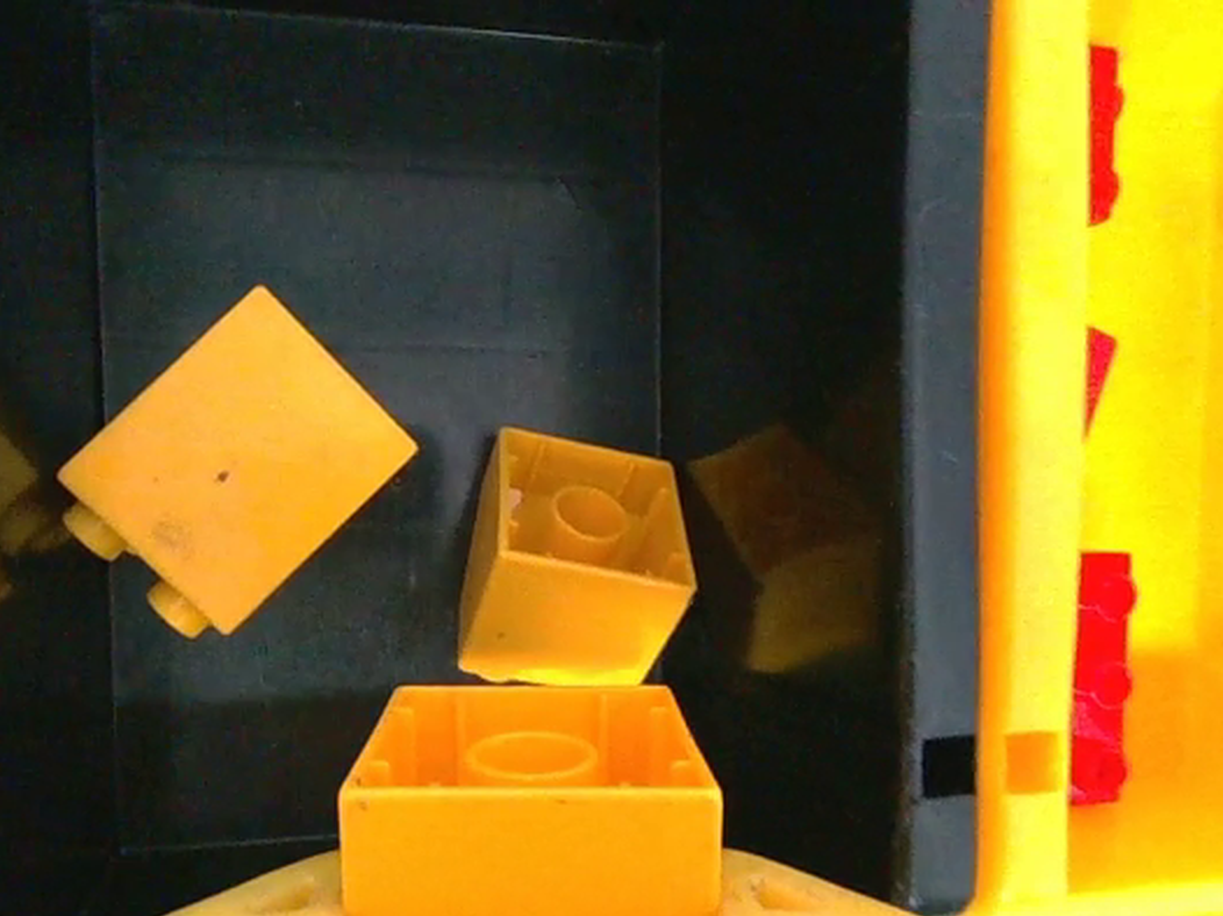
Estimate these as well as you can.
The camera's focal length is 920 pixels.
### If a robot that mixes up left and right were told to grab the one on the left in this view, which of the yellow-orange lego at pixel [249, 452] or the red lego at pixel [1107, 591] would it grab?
The red lego

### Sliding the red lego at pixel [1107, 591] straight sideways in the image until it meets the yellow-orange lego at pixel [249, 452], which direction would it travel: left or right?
Left

